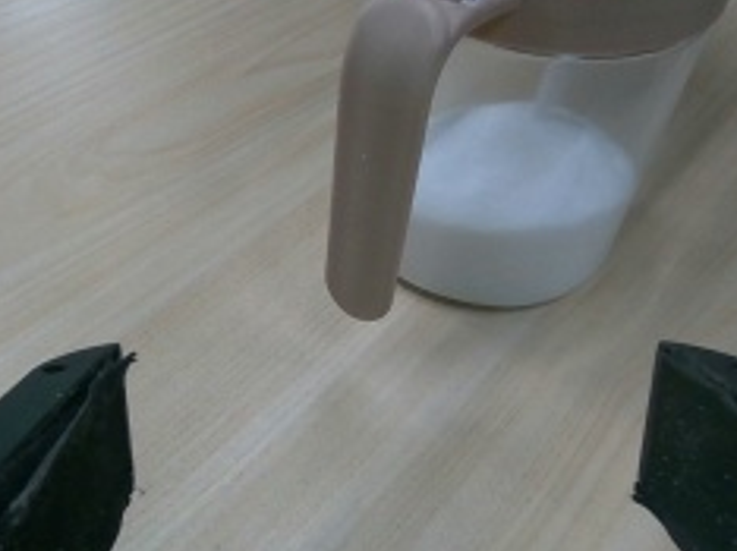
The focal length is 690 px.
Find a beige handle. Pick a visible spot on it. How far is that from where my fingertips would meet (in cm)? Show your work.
Where the fingertips would meet: at (392, 376), depth ≈ 11.4 cm
Beige handle: at (411, 29), depth ≈ 11.6 cm
Ahead = object depth - fingertip depth = 11.6 - 11.4 = 0.2 cm
Right of the fingertips ≈ 0.3 cm
Down from the fingertips ≈ -5.9 cm
Distance = √(ahead² + right² + down²) = √(0.2² + 0.3² + (-5.9)²) = 5.9 cm
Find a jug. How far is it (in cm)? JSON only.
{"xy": [489, 165], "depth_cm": 15.8}
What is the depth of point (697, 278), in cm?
20.2
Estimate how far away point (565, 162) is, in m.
0.157
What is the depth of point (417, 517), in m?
0.152
